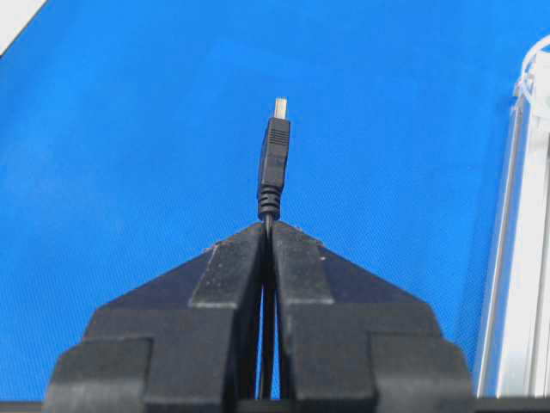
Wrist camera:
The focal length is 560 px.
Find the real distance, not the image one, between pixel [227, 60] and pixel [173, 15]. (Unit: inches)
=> About 1.9 in
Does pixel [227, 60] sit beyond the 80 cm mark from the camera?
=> No
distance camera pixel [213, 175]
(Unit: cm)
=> About 28.7 cm
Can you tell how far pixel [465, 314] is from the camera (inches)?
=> About 10.2 in
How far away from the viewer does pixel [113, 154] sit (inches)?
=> About 11.4 in
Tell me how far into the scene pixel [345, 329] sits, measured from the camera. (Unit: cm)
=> About 8.5 cm
